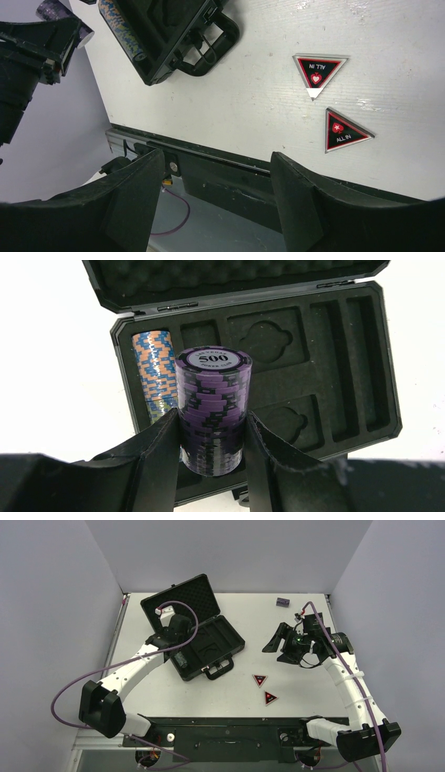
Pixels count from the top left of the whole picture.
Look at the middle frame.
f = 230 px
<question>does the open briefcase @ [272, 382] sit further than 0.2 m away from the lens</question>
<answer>yes</answer>
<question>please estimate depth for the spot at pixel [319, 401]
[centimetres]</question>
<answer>27.6 cm</answer>
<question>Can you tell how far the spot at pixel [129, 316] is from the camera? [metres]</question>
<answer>0.231 m</answer>
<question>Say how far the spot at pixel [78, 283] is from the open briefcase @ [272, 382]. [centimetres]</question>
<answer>25.9 cm</answer>
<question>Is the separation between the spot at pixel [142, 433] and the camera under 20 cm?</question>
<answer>yes</answer>
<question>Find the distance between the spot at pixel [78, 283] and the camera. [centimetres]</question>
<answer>26.7 cm</answer>
